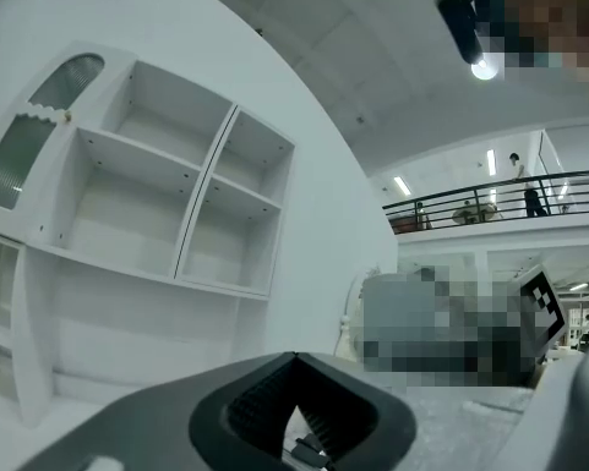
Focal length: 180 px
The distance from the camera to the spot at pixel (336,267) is 116.5 centimetres.
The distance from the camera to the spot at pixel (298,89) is 119.4 centimetres.
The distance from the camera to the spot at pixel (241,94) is 87.5 centimetres.
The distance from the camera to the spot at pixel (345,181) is 138.6 centimetres.
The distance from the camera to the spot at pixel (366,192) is 160.4 centimetres.
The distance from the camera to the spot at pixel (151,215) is 56.4 centimetres.
